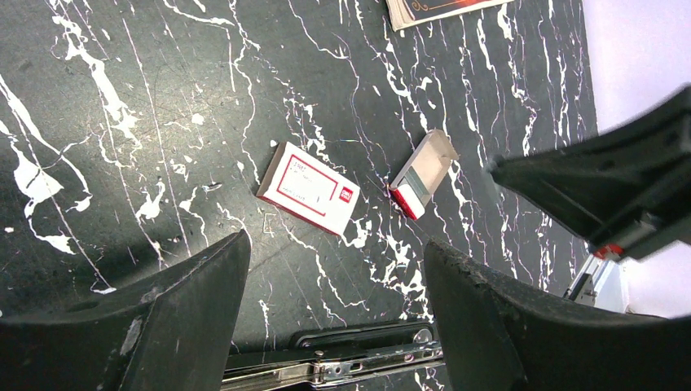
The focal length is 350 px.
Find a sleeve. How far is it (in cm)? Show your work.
Pixel: (307, 187)
Edge pixels: (296, 217), (323, 164)
Size in pixels = sqrt((323 - 296)**2 + (217 - 164)**2) = 59 px
Real size ~ 4.1 cm
Distance from the camera = focal length * real size / size in pixels = 350 * 4.1 / 59 = 24.3 cm
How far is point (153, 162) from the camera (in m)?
0.187
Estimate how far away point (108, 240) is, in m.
0.177
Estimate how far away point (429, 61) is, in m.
0.318
